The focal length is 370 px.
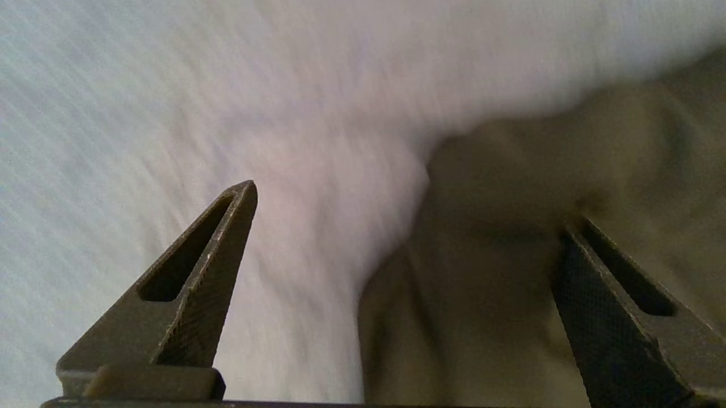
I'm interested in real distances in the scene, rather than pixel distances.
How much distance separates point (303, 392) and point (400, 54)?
0.18 m

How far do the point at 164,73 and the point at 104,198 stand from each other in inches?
2.65

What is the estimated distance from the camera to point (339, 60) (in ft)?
0.62

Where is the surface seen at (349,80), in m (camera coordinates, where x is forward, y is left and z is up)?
(0.189, 0.007, 0.067)

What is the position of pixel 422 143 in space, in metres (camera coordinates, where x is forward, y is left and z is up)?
(0.190, -0.031, 0.034)

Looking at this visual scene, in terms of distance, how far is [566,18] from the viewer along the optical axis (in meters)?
0.19

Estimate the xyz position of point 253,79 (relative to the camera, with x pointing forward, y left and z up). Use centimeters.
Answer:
(18.4, 5.5, 6.6)

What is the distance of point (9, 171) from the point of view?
0.556 feet

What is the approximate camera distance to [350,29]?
7.39 inches

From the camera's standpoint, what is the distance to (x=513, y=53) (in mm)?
192

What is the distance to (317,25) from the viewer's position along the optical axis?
186mm

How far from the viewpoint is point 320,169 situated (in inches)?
7.40

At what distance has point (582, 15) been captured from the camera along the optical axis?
193mm

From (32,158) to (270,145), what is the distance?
11.1cm

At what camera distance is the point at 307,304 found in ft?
0.62

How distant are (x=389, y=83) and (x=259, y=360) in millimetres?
158

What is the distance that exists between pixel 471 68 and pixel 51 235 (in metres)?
0.22

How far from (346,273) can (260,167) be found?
0.229ft
